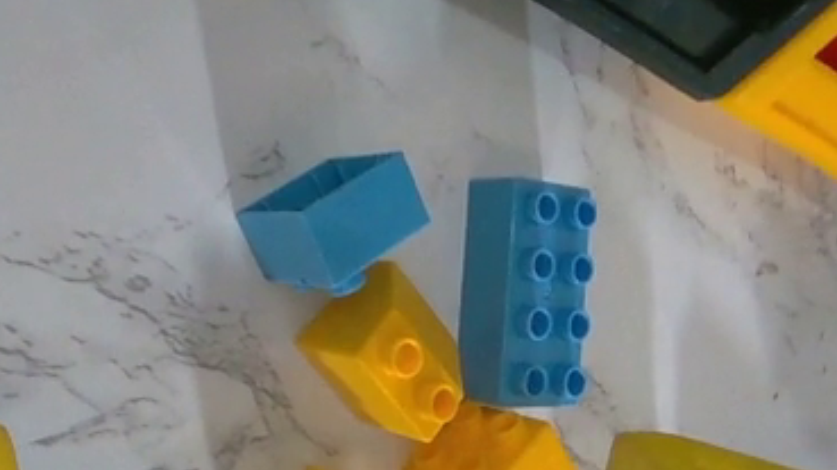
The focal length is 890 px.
The blue brick at x=525, y=253 is at a depth of 10 inches.
